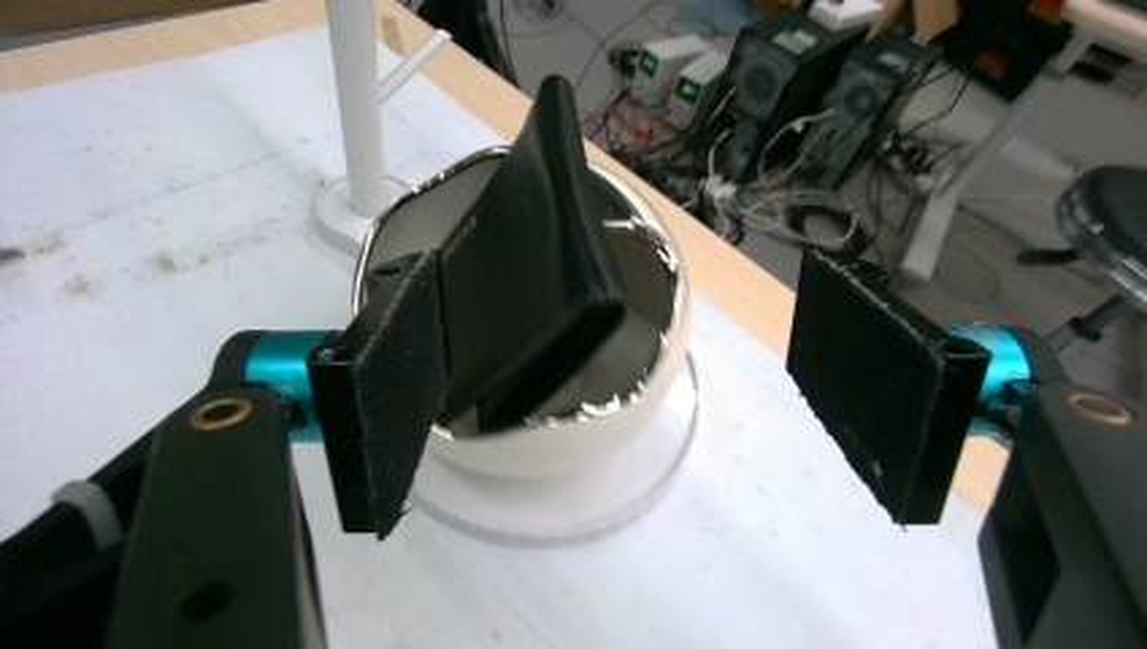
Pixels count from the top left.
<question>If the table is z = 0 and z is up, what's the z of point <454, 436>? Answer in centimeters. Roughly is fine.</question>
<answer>7 cm</answer>
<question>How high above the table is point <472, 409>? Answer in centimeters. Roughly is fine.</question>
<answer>8 cm</answer>
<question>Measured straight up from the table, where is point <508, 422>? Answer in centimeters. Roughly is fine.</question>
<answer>8 cm</answer>
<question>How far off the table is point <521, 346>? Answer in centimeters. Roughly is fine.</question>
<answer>11 cm</answer>
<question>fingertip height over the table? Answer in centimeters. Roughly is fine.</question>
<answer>17 cm</answer>
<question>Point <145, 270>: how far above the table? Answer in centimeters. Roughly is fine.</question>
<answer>0 cm</answer>
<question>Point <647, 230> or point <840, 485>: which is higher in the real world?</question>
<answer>point <647, 230></answer>
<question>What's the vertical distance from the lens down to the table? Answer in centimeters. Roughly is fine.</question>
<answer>25 cm</answer>
